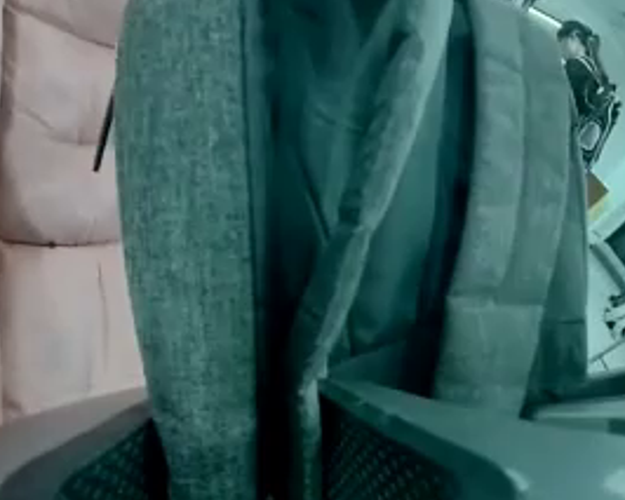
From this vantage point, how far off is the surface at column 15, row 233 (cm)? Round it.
33
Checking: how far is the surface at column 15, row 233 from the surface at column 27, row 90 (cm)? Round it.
18
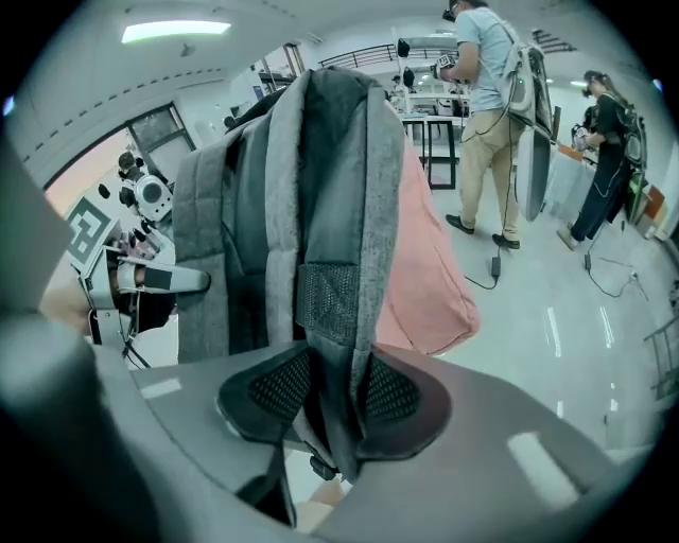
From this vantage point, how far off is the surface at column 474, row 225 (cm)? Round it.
106
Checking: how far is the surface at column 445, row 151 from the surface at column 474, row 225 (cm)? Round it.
176
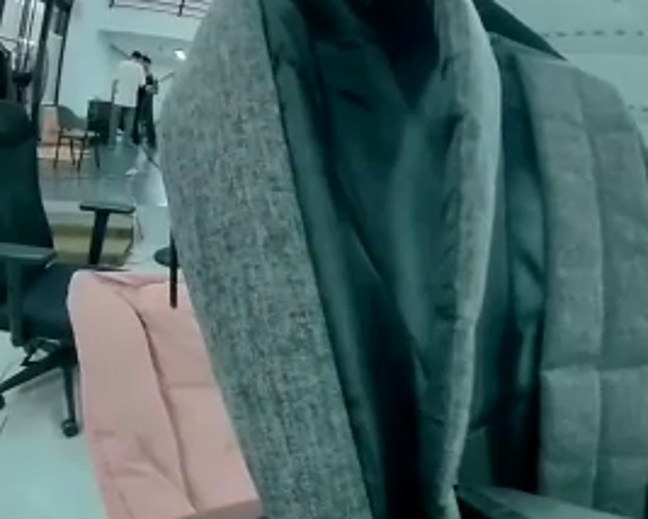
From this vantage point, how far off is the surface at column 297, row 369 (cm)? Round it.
8
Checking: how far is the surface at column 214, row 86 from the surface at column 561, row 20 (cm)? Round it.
427
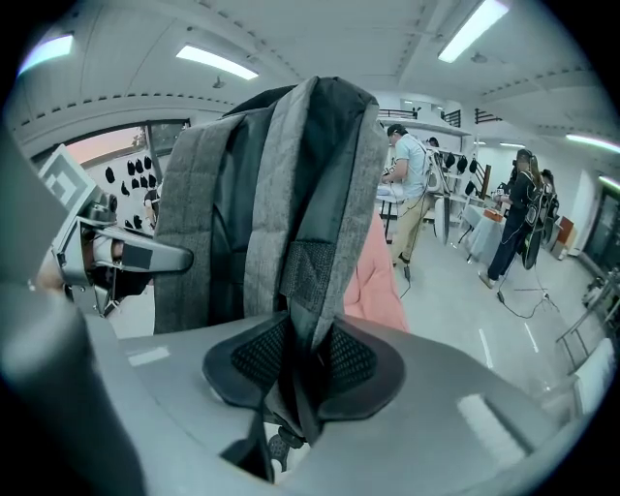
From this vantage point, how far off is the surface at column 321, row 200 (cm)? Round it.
9
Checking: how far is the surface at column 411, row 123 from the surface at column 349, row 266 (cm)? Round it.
325
